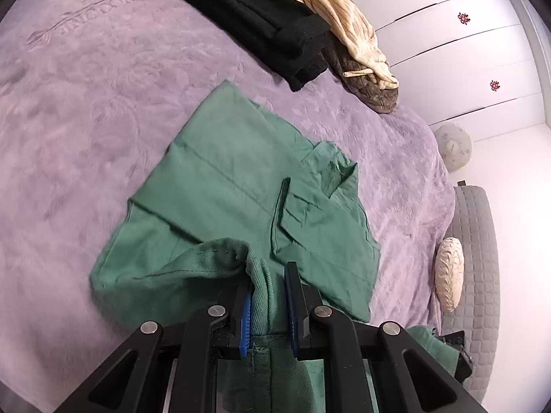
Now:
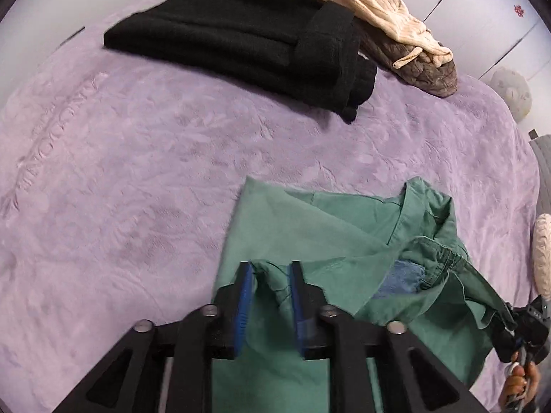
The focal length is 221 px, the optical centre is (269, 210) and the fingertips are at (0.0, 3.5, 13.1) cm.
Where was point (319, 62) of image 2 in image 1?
[290, 42]
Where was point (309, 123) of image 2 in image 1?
[268, 76]
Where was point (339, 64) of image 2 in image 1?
[302, 48]
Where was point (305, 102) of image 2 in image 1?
[269, 67]
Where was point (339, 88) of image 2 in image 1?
[295, 62]
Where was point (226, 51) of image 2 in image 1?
[236, 16]
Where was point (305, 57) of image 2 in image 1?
[283, 38]
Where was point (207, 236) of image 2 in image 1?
[188, 101]
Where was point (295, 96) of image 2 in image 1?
[265, 60]
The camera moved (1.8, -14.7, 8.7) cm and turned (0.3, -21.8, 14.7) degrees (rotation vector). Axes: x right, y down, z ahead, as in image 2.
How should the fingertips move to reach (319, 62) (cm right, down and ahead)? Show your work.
Same point in image 1: (290, 42)
Lens distortion: too large to triangulate
Depth ~ 21.3 cm
Right of the camera ~ 5.8 cm
Down from the camera ~ -17.3 cm
Offset = (right, down, depth) - fingertips = (5.8, -17.3, 21.3) - (0.0, 3.5, 13.1) = (5.8, -20.8, 8.2) cm
Between the fingers? no
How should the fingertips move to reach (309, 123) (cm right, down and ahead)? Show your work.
Same point in image 1: (268, 76)
Lens distortion: too large to triangulate
Depth ~ 26.4 cm
Right of the camera ~ 5.1 cm
Down from the camera ~ -11.1 cm
Offset = (right, down, depth) - fingertips = (5.1, -11.1, 26.4) - (0.0, 3.5, 13.1) = (5.1, -14.6, 13.3) cm
Between the fingers? no
